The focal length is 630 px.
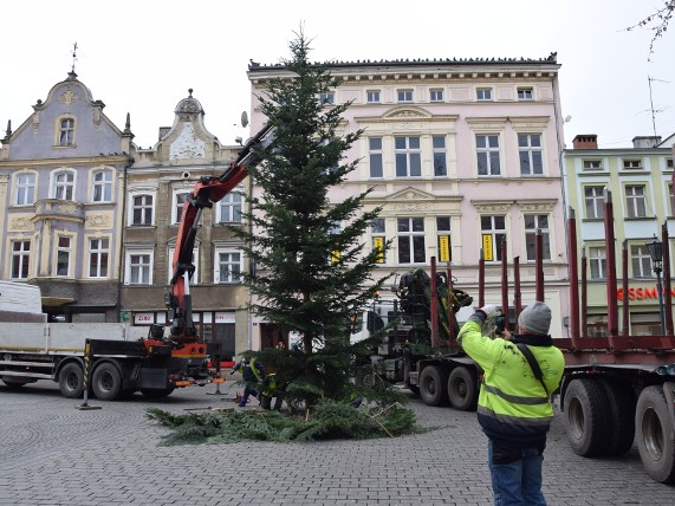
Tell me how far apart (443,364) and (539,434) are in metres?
10.6

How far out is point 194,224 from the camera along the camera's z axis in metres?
16.9

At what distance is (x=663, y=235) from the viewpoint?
10.1 m

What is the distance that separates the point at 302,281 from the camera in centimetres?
1186

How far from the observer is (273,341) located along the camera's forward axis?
14.0 m

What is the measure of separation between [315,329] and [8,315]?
42.4ft

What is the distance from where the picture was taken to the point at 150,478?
23.2ft

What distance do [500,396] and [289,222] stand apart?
7858mm

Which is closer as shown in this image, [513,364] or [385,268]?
[513,364]

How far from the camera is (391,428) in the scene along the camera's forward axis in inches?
400

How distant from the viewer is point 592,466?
24.8 ft

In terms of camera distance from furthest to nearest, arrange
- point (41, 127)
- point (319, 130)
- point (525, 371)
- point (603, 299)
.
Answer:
point (41, 127) > point (603, 299) > point (319, 130) > point (525, 371)

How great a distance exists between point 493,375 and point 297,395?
7.21m

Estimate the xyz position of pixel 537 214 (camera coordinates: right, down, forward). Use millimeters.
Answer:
(9408, -1810, 29506)

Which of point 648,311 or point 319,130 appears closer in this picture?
point 319,130

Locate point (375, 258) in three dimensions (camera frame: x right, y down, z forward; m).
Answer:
(0.71, 0.10, 11.85)

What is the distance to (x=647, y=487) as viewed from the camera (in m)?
6.47

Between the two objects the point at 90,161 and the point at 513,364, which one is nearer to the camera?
the point at 513,364

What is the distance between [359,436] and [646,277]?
76.0 feet

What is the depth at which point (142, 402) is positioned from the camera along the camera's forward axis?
16.4 metres

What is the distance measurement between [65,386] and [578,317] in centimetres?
1402

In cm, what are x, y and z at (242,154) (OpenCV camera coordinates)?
(-218, -228, 1461)

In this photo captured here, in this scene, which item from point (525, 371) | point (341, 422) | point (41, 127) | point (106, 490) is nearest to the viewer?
point (525, 371)
